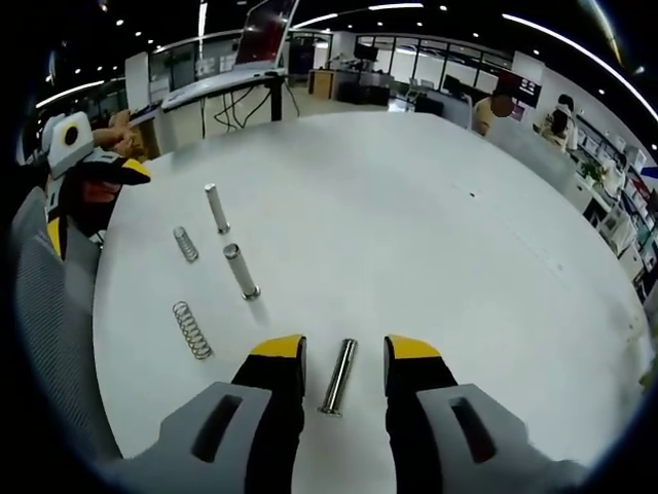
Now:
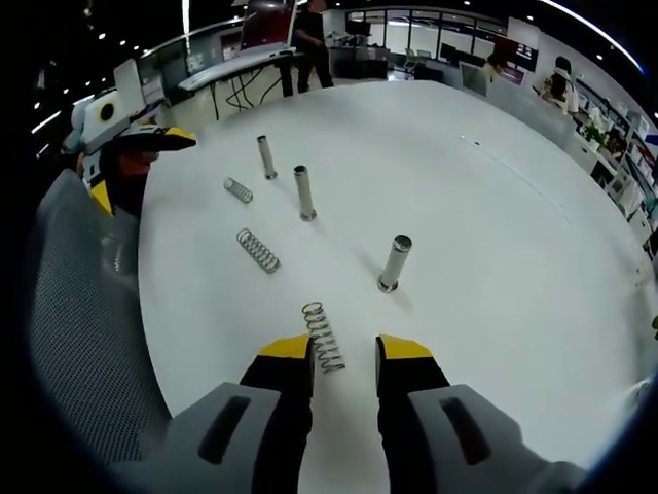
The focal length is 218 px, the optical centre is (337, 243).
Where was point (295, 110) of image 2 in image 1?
[277, 140]
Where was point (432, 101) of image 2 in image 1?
[428, 139]
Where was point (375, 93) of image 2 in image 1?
[368, 126]
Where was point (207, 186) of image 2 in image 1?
[162, 228]
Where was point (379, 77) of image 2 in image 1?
[380, 105]
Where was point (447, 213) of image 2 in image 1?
[423, 302]
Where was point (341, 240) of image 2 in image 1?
[282, 334]
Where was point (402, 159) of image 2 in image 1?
[380, 218]
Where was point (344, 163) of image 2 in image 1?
[309, 221]
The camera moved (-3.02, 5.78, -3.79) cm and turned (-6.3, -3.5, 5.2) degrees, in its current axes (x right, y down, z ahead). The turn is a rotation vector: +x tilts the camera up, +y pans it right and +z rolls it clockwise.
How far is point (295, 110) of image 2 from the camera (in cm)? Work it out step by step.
Same point in image 1: (277, 140)
Lens distortion: too large to triangulate
Depth by eye ≈ 43.7 cm
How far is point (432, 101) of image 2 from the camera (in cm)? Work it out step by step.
Same point in image 1: (428, 139)
Lens distortion: too large to triangulate
Depth by eye ≈ 50.8 cm
